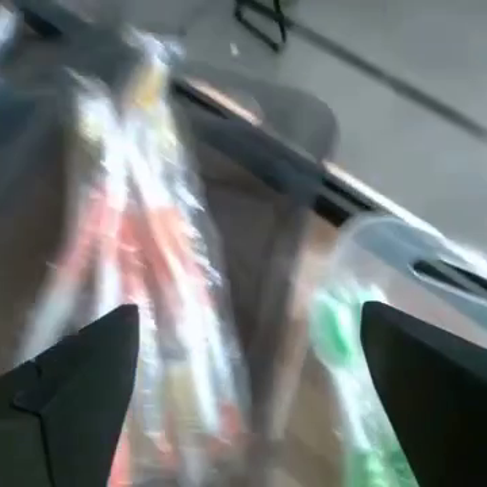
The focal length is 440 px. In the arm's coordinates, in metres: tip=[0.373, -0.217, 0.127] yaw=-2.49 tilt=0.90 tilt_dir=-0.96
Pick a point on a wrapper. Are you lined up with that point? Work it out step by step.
Wrapper: at (137, 257)
Spot straight below the gripper: (233, 391)
Offset right in the image ≈ -0.043 m
Offset up in the image ≈ 0.056 m
Image right, in the arm's axes = (cos(yaw), sin(yaw)) = (cos(-2.49), sin(-2.49)) = (-0.795, -0.606)
Image up, in the arm's axes = (-sin(yaw), cos(yaw)) = (0.606, -0.795)
Move = offset right × image right + offset up × image up = -0.043 × (-0.795, -0.606) + 0.056 × (0.606, -0.795) = (0.068, -0.018) m
New position = tip + move = (0.373, -0.217) + (0.068, -0.018) = (0.441, -0.235) m
Length of the move = √(0.068² + (-0.018)²) = 0.070 m
Lined up (within 0.02 m)? 0.070 ≥ 0.02, so no
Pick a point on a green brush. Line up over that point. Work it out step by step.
Green brush: at (375, 461)
Spot straight below the gripper: (233, 391)
Offset right in the image ≈ 0.067 m
Offset up in the image ≈ -0.023 m
Image right, in the arm's axes = (cos(yaw), sin(yaw)) = (cos(-2.49), sin(-2.49)) = (-0.795, -0.606)
Image up, in the arm's axes = (-sin(yaw), cos(yaw)) = (0.606, -0.795)
Move = offset right × image right + offset up × image up = 0.067 × (-0.795, -0.606) + (-0.023) × (0.606, -0.795) = (-0.067, -0.022) m
New position = tip + move = (0.373, -0.217) + (-0.067, -0.022) = (0.306, -0.239) m
Length of the move = √((-0.067)² + (-0.022)²) = 0.071 m
Lined up to begin with (within 0.02 m)? 0.071 ≥ 0.02, so no
